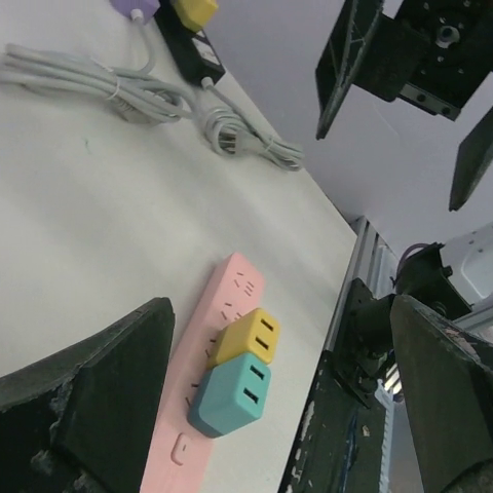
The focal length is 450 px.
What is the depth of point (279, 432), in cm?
38.3
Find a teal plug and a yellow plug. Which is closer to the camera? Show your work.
Teal plug: at (227, 406), depth: about 26.3 cm
Yellow plug: at (249, 336), depth: about 30.0 cm
Depths: 26.3 < 30.0
Answer: teal plug
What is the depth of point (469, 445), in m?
0.085
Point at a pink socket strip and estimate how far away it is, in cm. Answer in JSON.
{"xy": [182, 447], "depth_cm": 26.9}
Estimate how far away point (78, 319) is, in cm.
29.1
